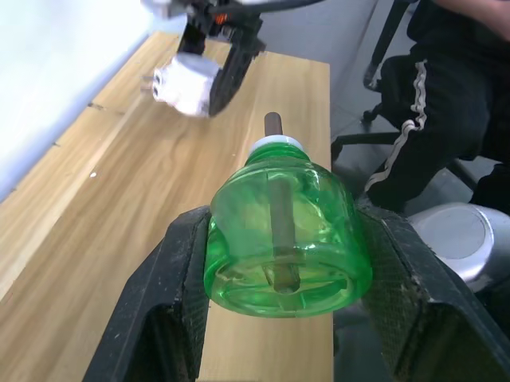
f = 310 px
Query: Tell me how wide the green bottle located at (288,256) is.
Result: It's about 3.9 cm across.
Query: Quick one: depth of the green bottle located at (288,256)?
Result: Maybe 6.9 cm.
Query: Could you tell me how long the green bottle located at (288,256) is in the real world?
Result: It measures roughly 5.9 cm.
